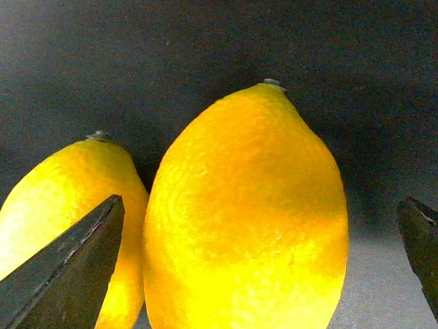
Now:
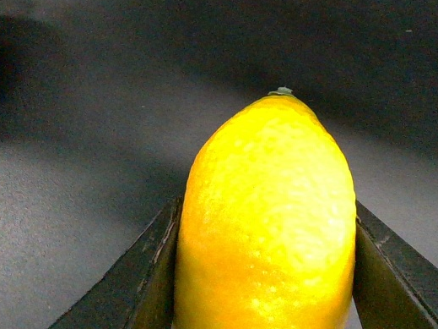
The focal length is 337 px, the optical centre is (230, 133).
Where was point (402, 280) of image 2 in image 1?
on the gripper
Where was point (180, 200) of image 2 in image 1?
on the gripper
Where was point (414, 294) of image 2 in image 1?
on the gripper
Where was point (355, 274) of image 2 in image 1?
on the gripper
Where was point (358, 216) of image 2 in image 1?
on the gripper
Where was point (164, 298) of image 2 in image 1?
on the gripper
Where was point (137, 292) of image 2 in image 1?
on the gripper
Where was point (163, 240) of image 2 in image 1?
on the gripper
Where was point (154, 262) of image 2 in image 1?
on the gripper
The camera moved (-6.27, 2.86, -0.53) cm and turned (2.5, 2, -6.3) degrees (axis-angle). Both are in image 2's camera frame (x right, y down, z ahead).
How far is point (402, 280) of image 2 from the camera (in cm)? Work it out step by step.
In image 1: it moves with the camera, so can't triangulate
Depth by eye ≈ 6.6 cm
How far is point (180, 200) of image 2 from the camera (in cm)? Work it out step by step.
In image 1: it moves with the camera, so can't triangulate
Depth by eye ≈ 8.7 cm
